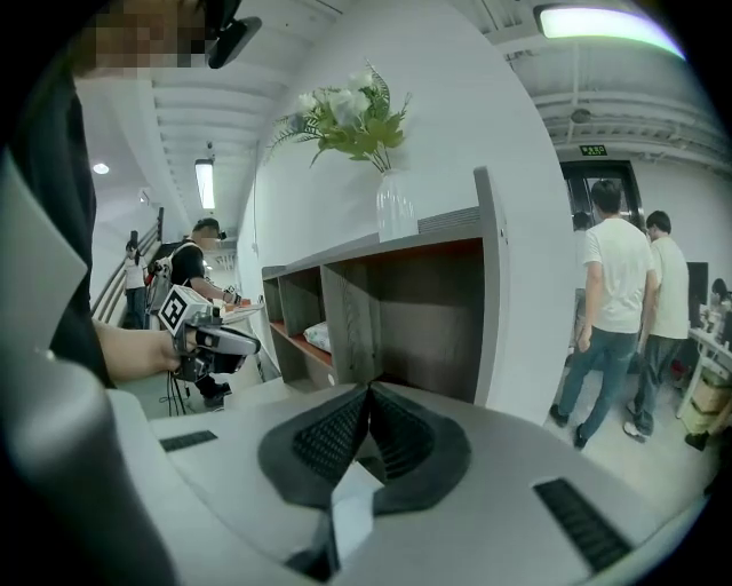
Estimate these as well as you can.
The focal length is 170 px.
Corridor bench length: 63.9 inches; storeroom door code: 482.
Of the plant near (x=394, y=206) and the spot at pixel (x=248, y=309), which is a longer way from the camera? the spot at pixel (x=248, y=309)
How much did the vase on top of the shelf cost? I can't tell its price from a photo.
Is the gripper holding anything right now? It doesn't clearly appear to be holding anything, though a pale, flat-sided piece shows just below its black jaws.
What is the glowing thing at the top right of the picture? A ceiling light.
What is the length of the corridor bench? 63.9 inches.
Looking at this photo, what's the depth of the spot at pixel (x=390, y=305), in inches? 14.3 in
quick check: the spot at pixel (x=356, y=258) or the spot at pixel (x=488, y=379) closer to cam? the spot at pixel (x=488, y=379)
